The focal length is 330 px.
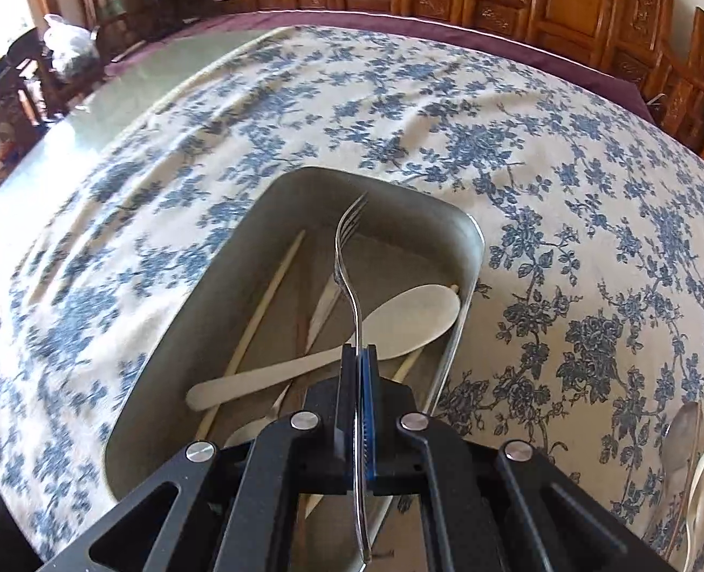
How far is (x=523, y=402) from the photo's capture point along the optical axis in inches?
6.44

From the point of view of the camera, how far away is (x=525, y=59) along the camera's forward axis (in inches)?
25.82

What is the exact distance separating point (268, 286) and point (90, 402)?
0.521 feet

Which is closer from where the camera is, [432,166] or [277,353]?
[277,353]

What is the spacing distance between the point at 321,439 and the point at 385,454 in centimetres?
1.7

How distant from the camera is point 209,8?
1.08m

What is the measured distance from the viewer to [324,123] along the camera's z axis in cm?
30.0

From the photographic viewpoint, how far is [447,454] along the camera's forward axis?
65 mm

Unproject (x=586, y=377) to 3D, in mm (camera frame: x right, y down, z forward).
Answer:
(146, 59, 165)

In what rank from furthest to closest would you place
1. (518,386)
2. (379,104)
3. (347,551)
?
(379,104), (518,386), (347,551)

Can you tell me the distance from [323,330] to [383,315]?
0.04 metres

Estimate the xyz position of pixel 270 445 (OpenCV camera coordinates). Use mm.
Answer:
(-19, 37, 69)

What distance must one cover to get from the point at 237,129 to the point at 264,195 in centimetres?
18.6

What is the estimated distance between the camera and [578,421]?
0.15m

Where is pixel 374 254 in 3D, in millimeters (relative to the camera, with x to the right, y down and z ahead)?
(15, -20, 214)

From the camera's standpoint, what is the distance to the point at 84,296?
214 millimetres

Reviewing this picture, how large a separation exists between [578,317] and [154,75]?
0.73m

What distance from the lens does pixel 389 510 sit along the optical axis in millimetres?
140

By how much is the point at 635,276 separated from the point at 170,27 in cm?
188.5

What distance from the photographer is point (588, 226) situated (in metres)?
0.22

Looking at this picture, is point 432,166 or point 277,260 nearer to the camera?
point 277,260

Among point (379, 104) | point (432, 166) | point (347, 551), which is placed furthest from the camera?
point (379, 104)

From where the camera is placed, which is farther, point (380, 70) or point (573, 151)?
point (380, 70)
